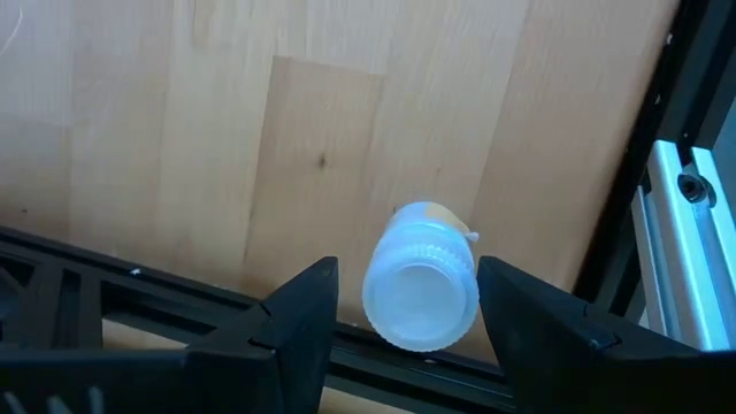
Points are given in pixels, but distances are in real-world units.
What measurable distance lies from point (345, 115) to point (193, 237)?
9.2 cm

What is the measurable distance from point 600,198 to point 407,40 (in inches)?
3.84

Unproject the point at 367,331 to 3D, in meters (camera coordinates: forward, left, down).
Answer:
(0.164, 0.002, 0.054)

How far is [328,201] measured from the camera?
16.1 cm

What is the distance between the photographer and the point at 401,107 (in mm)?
149

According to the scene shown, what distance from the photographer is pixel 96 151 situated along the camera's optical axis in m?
0.173

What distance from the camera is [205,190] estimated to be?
0.168m

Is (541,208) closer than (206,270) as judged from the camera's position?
Yes

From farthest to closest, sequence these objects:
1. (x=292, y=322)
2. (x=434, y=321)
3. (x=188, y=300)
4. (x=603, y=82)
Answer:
(x=188, y=300) → (x=603, y=82) → (x=434, y=321) → (x=292, y=322)

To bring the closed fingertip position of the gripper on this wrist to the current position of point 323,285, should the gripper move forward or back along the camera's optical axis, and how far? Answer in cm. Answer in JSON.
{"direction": "back", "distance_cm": 2.4}

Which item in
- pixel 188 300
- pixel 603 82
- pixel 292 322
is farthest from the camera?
pixel 188 300

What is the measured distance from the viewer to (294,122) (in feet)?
0.512

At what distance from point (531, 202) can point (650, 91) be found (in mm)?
58

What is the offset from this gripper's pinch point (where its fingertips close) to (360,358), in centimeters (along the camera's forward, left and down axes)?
(4.3, 1.5, 4.2)

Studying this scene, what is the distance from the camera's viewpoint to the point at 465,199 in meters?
0.152

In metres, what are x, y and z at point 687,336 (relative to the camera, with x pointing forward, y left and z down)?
(0.101, -0.087, 0.035)

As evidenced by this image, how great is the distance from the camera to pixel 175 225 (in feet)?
0.570

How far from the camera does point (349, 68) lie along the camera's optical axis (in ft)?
0.488

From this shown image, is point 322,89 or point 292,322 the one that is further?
point 322,89

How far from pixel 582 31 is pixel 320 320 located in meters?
0.137

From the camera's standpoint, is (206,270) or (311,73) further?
(206,270)

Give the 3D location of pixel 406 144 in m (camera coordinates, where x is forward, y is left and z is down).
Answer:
(0.151, -0.014, -0.027)

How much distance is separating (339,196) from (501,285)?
0.089 meters

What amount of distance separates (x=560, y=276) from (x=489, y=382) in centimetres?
5.3

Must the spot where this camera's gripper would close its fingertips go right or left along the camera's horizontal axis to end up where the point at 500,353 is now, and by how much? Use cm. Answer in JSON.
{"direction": "right", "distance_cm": 2.0}

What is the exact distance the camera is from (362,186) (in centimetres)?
15.7

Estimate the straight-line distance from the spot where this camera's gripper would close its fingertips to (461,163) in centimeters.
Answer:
6.1
